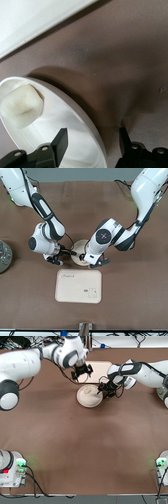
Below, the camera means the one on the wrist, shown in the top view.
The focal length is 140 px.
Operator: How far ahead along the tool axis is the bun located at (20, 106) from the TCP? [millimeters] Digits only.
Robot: 24
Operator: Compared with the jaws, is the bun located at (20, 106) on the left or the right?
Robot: left
